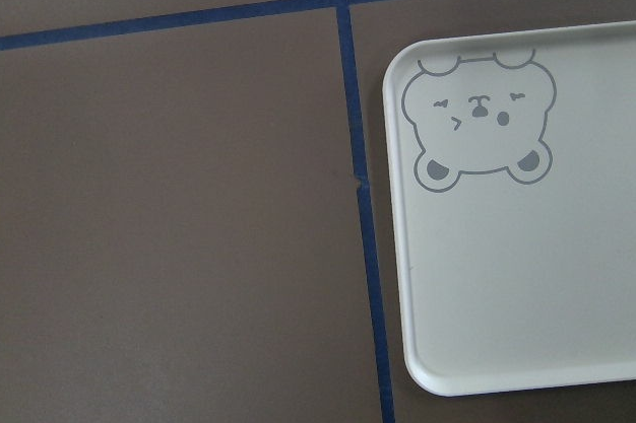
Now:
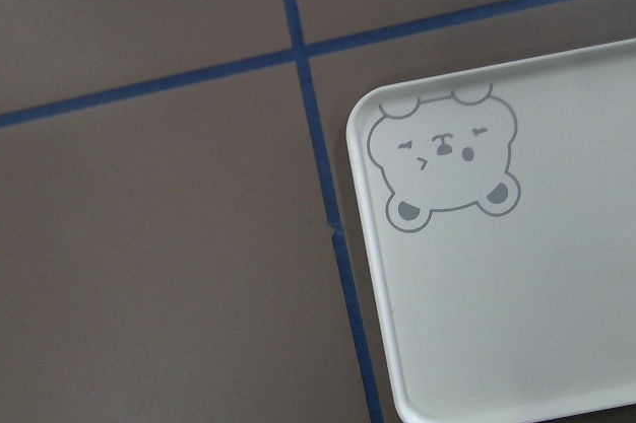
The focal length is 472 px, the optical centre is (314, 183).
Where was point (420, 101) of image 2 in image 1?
[460, 60]
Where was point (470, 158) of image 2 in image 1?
[505, 123]
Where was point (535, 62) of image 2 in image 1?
[581, 30]
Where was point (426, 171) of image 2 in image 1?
[459, 132]
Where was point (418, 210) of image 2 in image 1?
[446, 170]
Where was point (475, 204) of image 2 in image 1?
[505, 170]
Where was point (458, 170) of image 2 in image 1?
[492, 134]
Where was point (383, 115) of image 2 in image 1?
[421, 70]
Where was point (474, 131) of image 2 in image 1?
[512, 96]
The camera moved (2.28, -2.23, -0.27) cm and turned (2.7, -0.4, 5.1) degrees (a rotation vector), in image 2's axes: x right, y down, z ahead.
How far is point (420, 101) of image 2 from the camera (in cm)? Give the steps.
In image 1: (460, 60)
Lens distortion: small
Without the rotation = (460, 60) rotated by (-2.7, 0.4, -5.1) degrees = (451, 71)
Shift in x = 451 − 420 = 31 px
Pixels from centre = 451 − 314 = 137 px
Depth = (focal length × move right − pixels from centre × move ahead) / shift = (472 × 2.28 − 137 × (-0.27)) / 31 = (1076.16 − (-36.99)) / 31 = 1113.15 / 31 = 35.9 cm
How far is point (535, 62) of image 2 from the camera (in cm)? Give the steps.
In image 1: (581, 30)
Lens distortion: small
Without the rotation = (581, 30) rotated by (-2.7, 0.4, -5.1) degrees = (568, 31)
Shift in x = 568 − 535 = 33 px
Pixels from centre = 568 − 314 = 254 px
Depth = (focal length × move right − pixels from centre × move ahead) / shift = (472 × 2.28 − 254 × (-0.27)) / 33 = (1076.16 − (-68.58)) / 33 = 1144.74 / 33 = 34.7 cm
